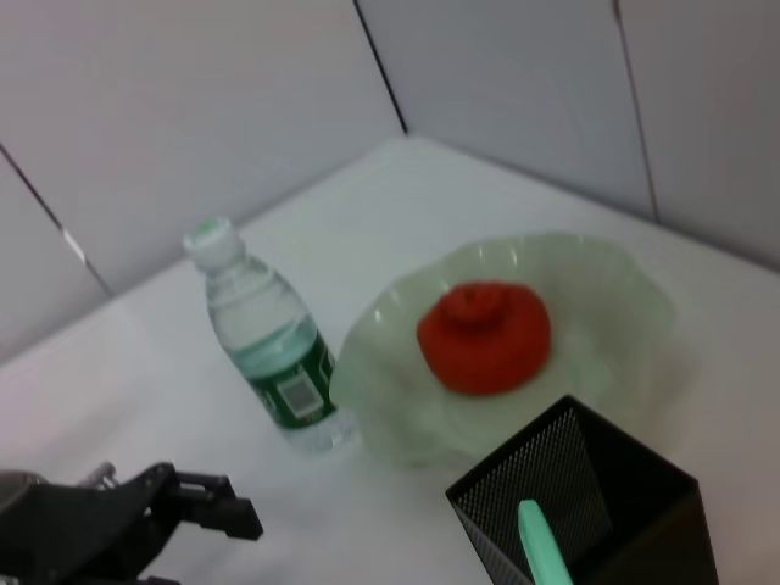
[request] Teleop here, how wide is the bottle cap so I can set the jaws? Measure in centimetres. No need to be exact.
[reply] ~3 cm.
